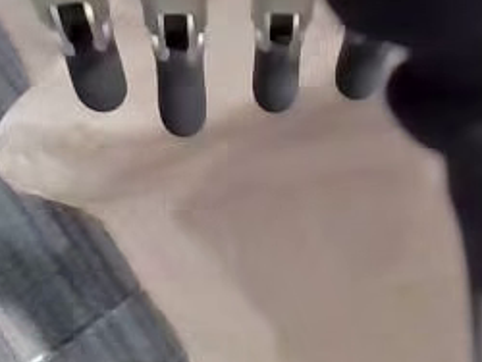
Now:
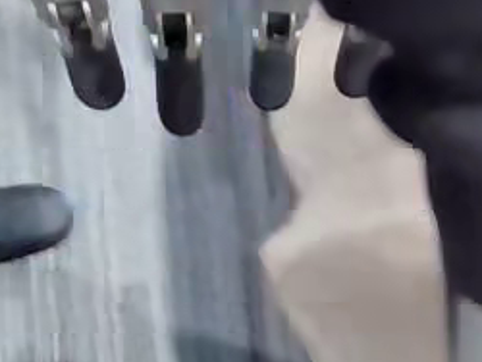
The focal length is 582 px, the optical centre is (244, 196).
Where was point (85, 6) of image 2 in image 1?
on the gripper
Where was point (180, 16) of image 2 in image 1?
on the gripper
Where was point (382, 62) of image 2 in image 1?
on the gripper
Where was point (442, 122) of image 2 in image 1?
on the gripper
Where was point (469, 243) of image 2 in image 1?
on the gripper
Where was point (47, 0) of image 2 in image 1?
on the gripper
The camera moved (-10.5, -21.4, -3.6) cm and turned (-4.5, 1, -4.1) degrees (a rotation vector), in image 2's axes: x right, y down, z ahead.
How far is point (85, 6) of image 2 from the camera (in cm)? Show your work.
Same point in image 1: it moves with the camera, so can't triangulate
Depth by eye ≈ 13.5 cm
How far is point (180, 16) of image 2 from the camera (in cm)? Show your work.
Same point in image 1: it moves with the camera, so can't triangulate
Depth by eye ≈ 15.1 cm
